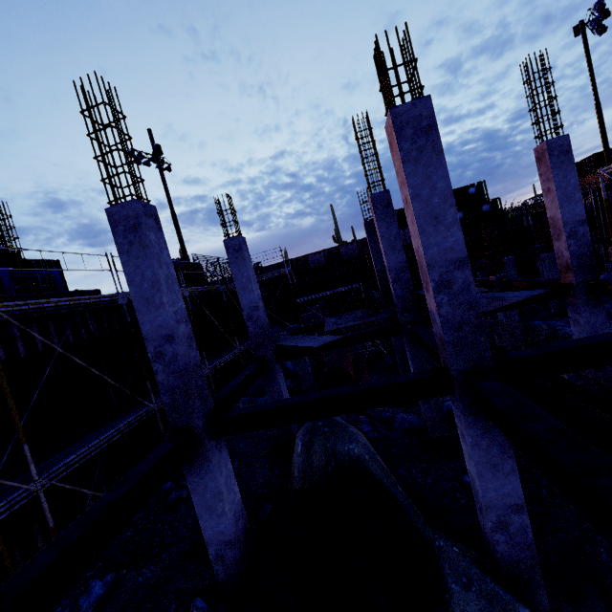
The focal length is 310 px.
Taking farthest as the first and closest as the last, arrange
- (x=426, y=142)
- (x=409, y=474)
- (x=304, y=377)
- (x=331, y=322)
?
(x=304, y=377), (x=331, y=322), (x=409, y=474), (x=426, y=142)

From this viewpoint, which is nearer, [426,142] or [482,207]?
[426,142]

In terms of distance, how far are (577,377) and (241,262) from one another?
12.0 m

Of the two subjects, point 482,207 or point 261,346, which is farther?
point 482,207

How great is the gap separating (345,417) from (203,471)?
7.94m

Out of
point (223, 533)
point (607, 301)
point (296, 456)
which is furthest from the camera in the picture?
point (607, 301)

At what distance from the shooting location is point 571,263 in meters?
8.84

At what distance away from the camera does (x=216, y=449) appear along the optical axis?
229 inches

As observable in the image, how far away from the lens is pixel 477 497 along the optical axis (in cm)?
527

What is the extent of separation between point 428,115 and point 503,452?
5.27 m

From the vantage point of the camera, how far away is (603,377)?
355 inches

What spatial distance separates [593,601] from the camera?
213 inches

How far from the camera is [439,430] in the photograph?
9.88 metres

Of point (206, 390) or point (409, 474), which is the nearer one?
point (206, 390)

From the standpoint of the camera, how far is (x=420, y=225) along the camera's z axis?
465 centimetres

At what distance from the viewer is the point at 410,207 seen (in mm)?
4766

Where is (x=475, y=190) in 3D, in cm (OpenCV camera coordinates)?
(1990, -1351, 3588)

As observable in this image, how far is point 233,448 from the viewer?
38.8 ft

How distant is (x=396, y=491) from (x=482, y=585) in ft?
5.82

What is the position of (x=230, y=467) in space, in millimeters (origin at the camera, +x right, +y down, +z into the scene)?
(-1511, 3244, 6160)

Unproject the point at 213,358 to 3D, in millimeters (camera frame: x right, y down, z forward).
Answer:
(-5277, 2980, 17500)

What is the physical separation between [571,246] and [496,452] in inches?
288

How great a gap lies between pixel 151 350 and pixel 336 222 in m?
44.6
